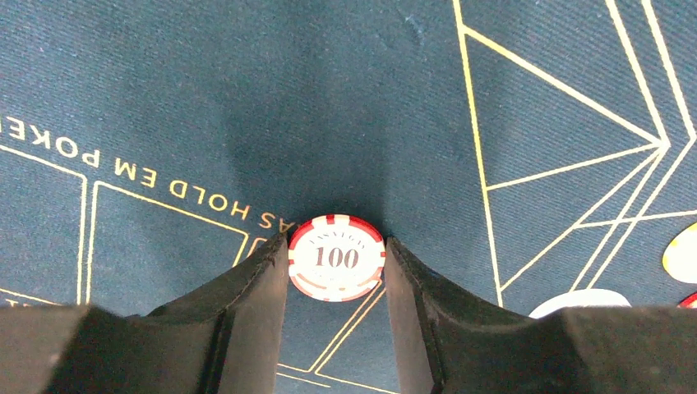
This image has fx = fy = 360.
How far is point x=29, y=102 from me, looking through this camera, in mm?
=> The depth is 114 mm.
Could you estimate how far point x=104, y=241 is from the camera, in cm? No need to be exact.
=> I'd estimate 15 cm.
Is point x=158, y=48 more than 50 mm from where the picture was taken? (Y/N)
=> Y
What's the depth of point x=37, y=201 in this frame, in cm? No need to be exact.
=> It's roughly 14 cm from the lens.
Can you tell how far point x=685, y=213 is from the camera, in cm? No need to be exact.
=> 14 cm from the camera.
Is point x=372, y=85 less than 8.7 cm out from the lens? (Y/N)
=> N
